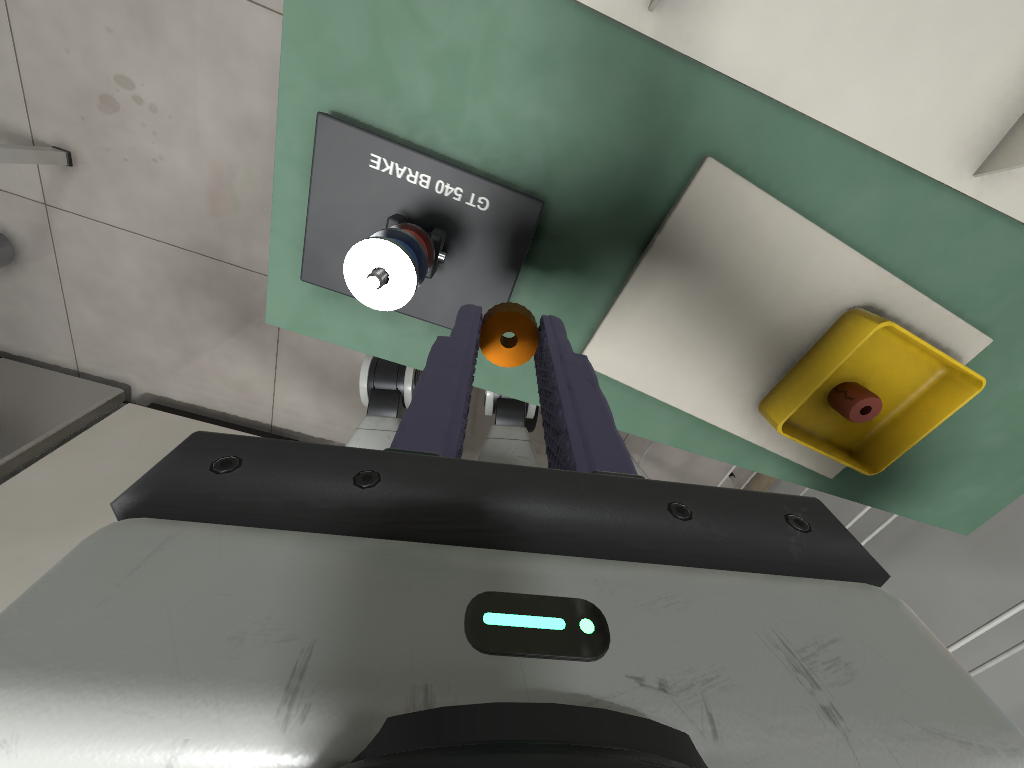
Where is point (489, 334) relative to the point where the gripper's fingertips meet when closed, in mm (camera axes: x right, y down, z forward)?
(-9, 3, -11)

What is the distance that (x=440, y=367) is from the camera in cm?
13.5

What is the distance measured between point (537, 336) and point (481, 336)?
1.09 inches

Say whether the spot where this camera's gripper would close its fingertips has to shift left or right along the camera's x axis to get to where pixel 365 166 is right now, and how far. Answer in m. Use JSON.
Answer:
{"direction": "left", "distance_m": 0.092}

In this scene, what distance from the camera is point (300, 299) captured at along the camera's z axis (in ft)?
1.037

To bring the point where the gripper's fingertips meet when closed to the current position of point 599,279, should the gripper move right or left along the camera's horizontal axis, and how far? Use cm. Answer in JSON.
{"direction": "right", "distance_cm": 7.0}

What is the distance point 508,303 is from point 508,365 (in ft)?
0.103

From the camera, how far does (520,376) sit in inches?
13.83

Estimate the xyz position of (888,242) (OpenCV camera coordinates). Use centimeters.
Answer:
(28.1, -10.6, 29.7)

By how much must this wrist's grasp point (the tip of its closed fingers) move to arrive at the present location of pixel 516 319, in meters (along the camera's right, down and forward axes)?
(0.004, -0.004, -0.014)

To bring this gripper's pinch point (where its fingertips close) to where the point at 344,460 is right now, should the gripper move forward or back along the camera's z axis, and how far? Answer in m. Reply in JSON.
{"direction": "back", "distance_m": 0.132}

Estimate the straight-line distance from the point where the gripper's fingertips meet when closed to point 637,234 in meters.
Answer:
0.153

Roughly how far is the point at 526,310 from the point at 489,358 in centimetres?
3.1

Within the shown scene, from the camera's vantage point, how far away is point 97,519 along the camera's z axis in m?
0.927

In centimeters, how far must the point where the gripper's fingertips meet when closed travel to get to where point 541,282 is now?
11.9

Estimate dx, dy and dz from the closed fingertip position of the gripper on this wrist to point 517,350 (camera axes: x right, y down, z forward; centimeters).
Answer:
(0.4, 1.0, -0.6)

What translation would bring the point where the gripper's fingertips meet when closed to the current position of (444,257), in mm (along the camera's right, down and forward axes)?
(-44, -58, 61)

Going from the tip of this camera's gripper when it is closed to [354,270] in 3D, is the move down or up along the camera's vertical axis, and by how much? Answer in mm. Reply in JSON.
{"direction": "up", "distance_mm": 29}

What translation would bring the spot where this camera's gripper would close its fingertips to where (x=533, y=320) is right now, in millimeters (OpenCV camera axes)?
(12, -5, -9)

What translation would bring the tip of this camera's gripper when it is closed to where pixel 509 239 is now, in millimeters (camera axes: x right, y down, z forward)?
(0, -74, 71)
